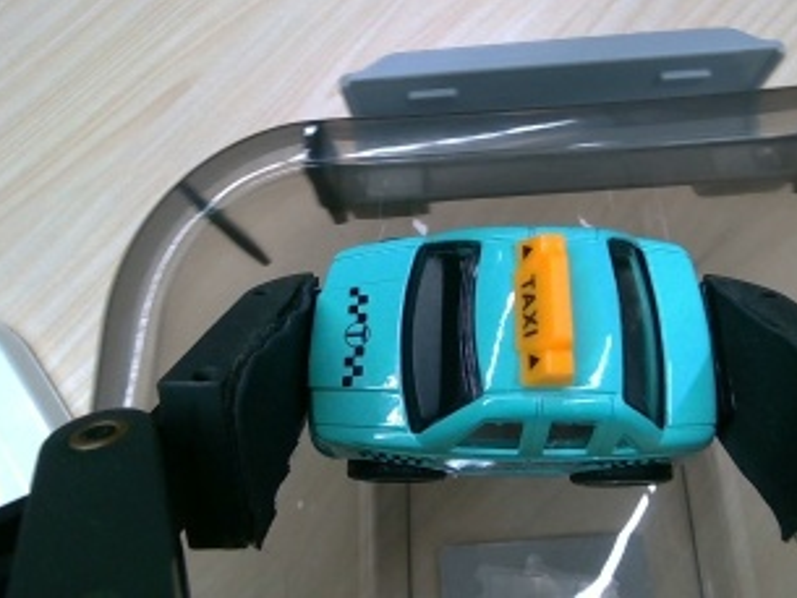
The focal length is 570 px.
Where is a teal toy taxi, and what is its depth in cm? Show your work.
Pixel: (513, 340)
Edge pixels: (312, 356), (712, 356)
Size in pixels = 712 - 312 = 400 px
True size ≈ 6.2 cm
Distance = focal length · true size / size in pixels = 570 · 6.2 / 400 = 8.8 cm
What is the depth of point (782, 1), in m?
0.252
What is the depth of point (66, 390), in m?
0.223
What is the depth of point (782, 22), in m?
0.249
